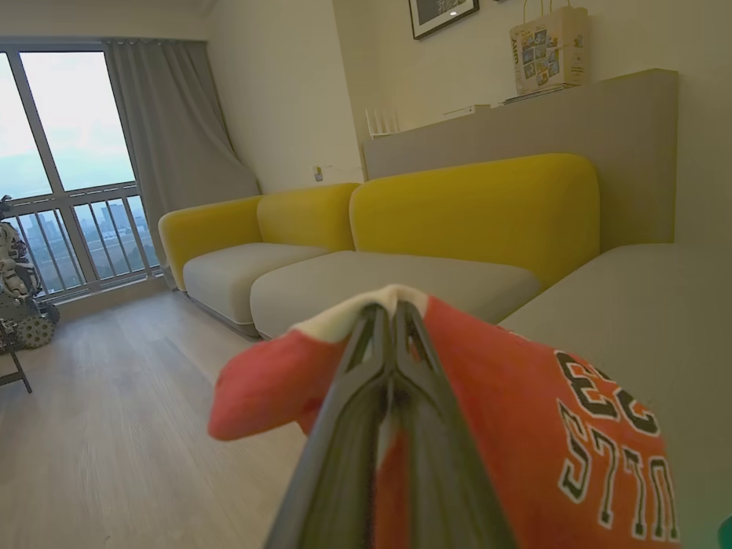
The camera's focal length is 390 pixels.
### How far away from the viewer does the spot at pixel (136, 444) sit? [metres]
1.308 metres

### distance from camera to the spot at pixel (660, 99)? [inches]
41.5 inches

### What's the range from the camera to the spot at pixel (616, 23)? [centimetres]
119.9 centimetres

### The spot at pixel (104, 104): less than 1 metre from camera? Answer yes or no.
no

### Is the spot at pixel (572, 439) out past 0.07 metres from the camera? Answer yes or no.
yes

